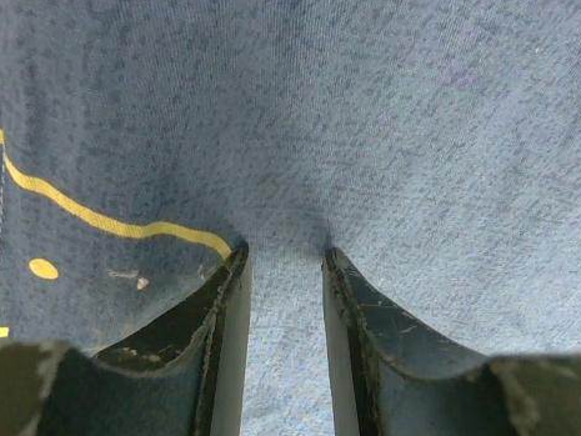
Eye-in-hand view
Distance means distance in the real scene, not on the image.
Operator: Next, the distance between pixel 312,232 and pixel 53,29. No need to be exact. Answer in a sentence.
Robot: Taking depth into account, pixel 312,232 and pixel 53,29 are 0.09 m apart.
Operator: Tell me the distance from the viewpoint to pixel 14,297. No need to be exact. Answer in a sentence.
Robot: From the viewpoint of this photo, pixel 14,297 is 0.13 m away.
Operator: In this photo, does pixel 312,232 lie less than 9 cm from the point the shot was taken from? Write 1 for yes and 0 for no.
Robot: 0
